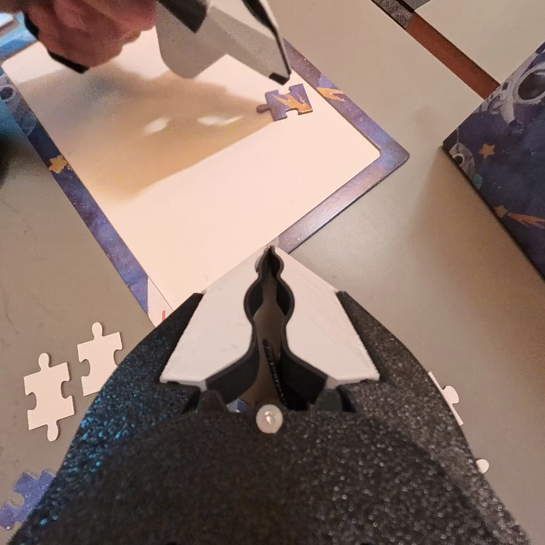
Compute the depth of the grey table at column 34, row 306 in camera coordinates.
Answer:
0.153 m
Compute the depth of the point at column 425, row 58 in camera coordinates.
Answer:
0.188 m
Compute the depth of the point at column 42, row 348 in camera coordinates.
Answer:
0.147 m
